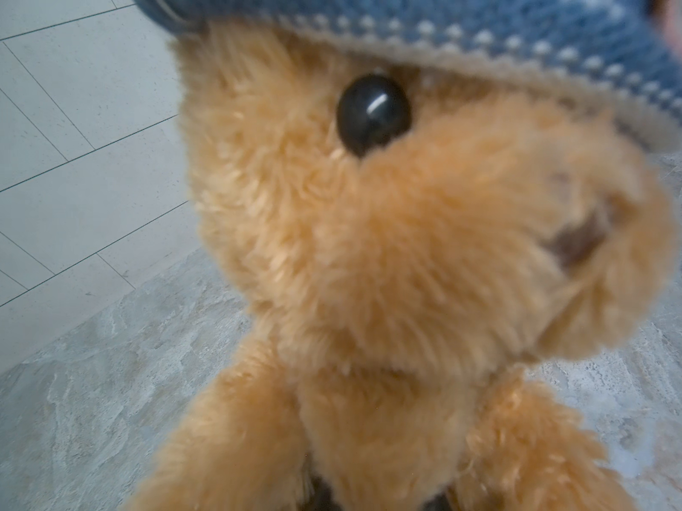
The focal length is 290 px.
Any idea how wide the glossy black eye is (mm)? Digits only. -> 13
